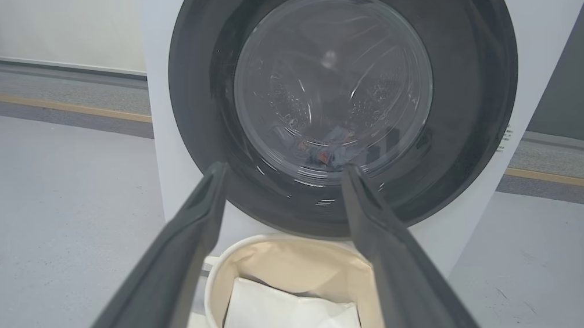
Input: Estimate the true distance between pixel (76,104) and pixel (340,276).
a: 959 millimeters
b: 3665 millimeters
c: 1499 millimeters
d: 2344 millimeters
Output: c
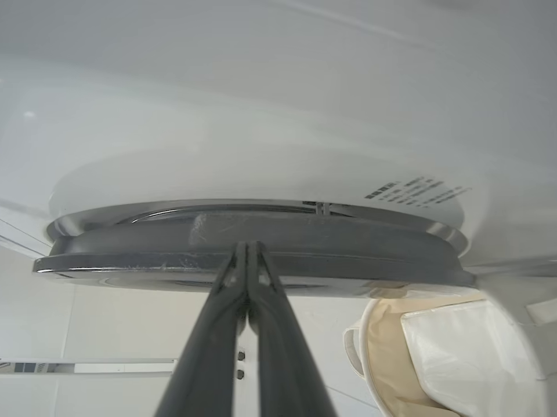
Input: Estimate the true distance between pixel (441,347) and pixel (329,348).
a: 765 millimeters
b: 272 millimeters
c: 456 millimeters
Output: c
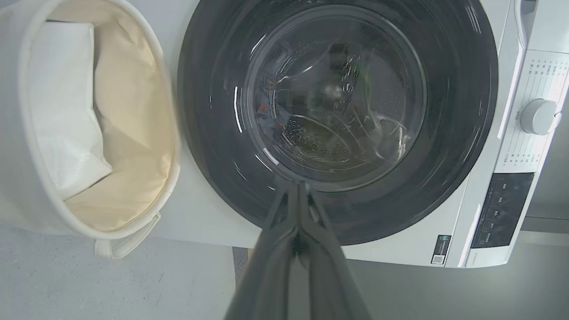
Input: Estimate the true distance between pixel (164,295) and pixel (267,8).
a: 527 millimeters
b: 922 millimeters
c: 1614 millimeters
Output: b
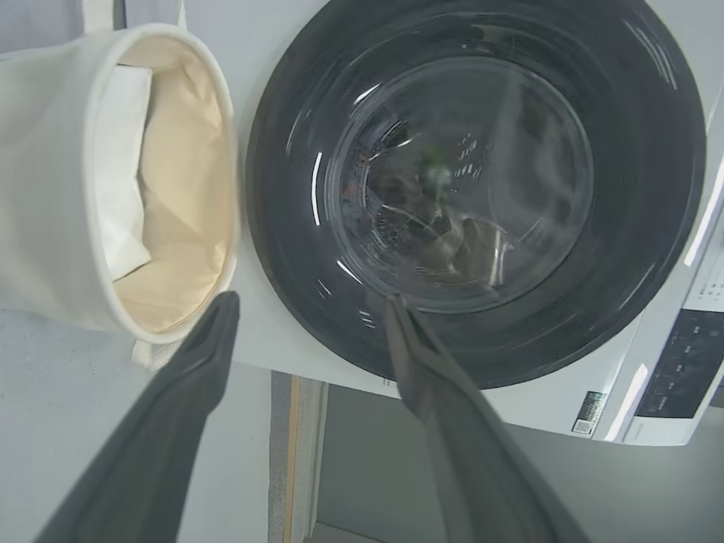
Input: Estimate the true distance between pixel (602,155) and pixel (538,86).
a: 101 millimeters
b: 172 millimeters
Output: a
